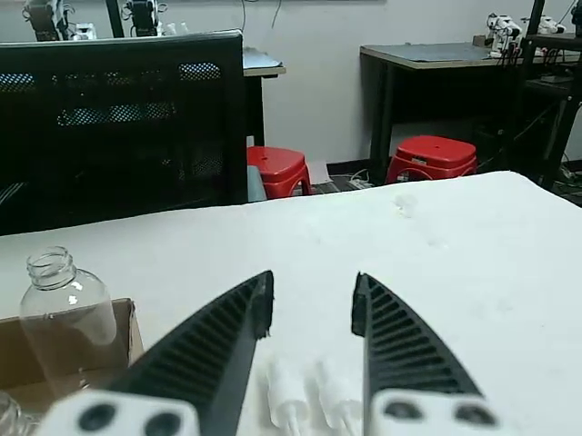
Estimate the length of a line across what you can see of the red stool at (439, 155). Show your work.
Real size: about 33.7 cm
Endpoints: (391, 160), (474, 153)
Apparent size = sqrt((474 - 391)^2 + (160 - 153)^2) = 83 px
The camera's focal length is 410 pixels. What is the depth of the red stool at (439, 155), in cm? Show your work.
Depth = focal length * real size / apparent size = 410 * 33.7 / 83 = 166.5 cm
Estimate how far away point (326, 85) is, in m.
2.283
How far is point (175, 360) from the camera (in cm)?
9.1
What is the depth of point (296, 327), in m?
0.320
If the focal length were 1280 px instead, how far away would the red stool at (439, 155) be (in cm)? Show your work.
Depth = focal length * real size / apparent size = 1280 * 33.7 / 83 = 519.7 cm
